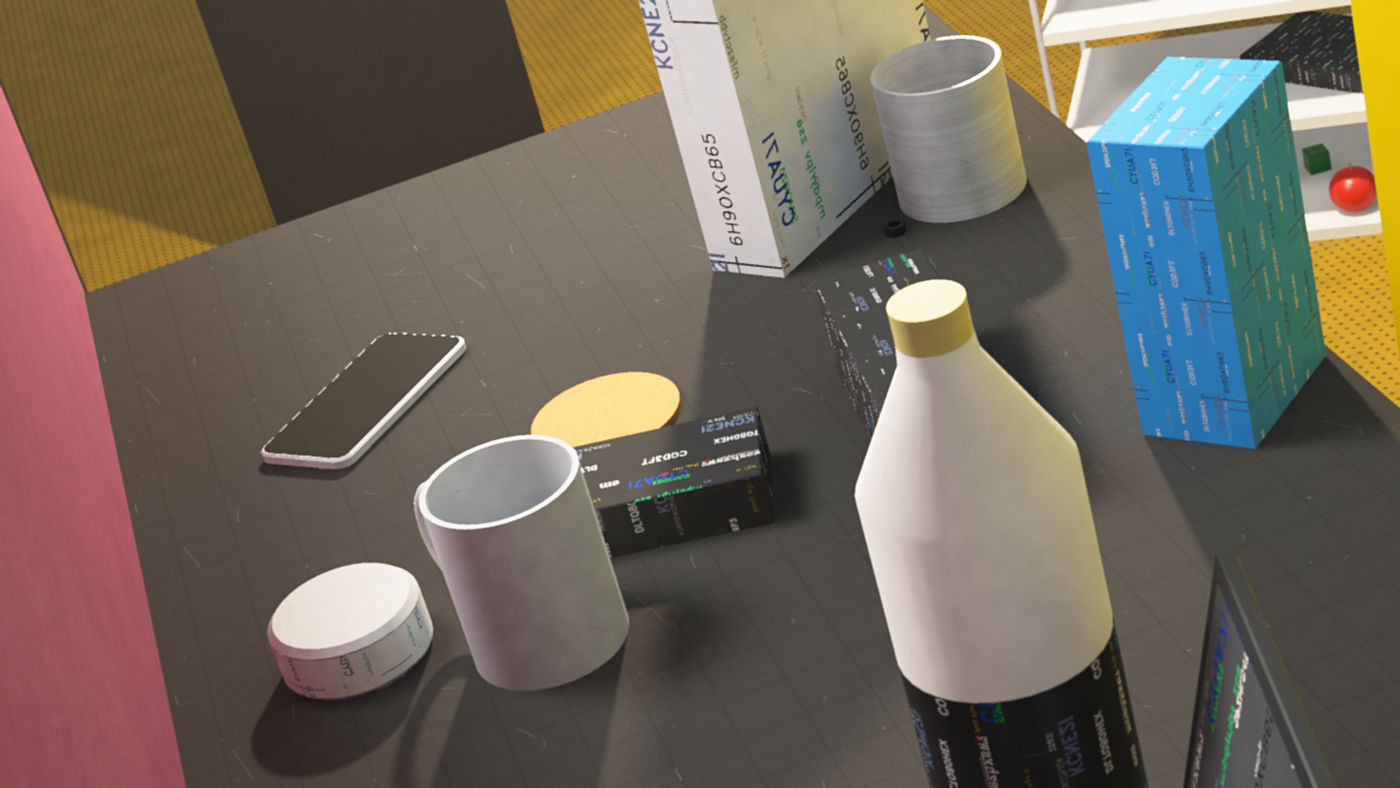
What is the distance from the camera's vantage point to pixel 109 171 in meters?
4.707

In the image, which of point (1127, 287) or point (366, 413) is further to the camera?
point (366, 413)

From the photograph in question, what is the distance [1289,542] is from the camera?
136.3cm

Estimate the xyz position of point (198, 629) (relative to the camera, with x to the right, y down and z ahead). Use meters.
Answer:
(-0.286, 0.134, 1.548)

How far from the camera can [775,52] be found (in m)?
1.705

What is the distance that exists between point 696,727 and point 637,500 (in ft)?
0.577

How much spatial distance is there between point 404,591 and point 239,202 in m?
3.075

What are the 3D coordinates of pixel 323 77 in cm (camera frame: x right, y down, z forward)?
(-56.1, -47.1, 404.9)

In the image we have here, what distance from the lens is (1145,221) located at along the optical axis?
1399mm

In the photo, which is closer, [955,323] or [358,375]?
[955,323]

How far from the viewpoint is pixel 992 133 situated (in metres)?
1.729

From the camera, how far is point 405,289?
1.865 meters

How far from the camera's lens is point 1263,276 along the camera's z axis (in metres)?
1.426

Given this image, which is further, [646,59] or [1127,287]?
[646,59]

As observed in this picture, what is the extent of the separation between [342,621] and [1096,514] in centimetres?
40.4

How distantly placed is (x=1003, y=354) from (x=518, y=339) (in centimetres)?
34.0

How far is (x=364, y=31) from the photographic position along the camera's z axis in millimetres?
4037
